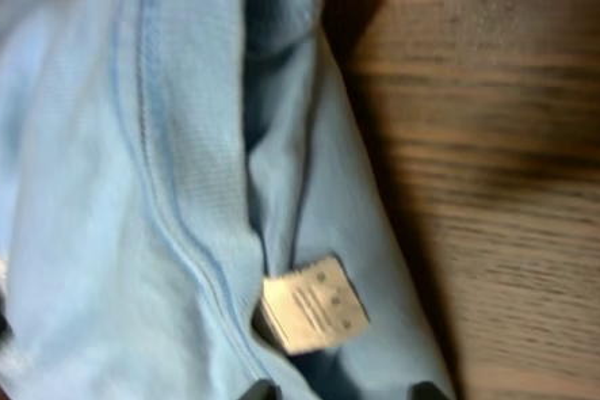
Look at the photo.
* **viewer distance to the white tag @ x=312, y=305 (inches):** 5.1
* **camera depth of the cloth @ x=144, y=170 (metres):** 0.118
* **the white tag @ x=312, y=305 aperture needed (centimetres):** 2.8
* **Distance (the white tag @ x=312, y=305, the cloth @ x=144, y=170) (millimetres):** 60
